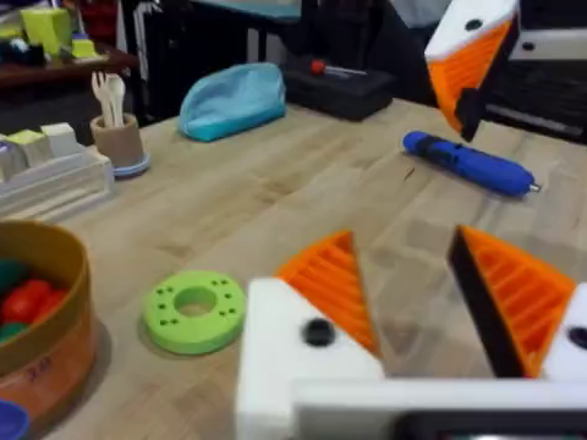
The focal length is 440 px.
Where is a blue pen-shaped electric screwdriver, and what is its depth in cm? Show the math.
Location: (468, 164)
Edge pixels: (465, 179), (475, 149)
Apparent span = √((475 − 465)² + (179 − 149)²) = 32 px
Actual span ≈ 4.6 cm
Depth = focal length × actual span ÷ apparent span = 440 × 4.6 ÷ 32 = 63.2 cm
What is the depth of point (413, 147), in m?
0.713
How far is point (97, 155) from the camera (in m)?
0.539
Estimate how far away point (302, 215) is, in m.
0.554
